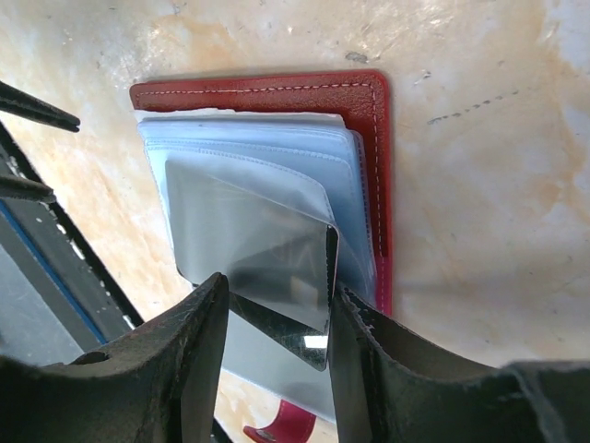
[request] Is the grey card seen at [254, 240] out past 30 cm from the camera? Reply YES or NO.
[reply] NO
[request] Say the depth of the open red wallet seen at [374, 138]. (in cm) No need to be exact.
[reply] 11 cm
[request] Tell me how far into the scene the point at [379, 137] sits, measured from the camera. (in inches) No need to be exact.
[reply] 4 in
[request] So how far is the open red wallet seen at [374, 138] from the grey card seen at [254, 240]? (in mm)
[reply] 53 mm
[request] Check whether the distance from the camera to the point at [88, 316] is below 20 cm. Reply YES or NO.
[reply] NO
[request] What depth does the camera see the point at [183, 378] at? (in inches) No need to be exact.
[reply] 3 in
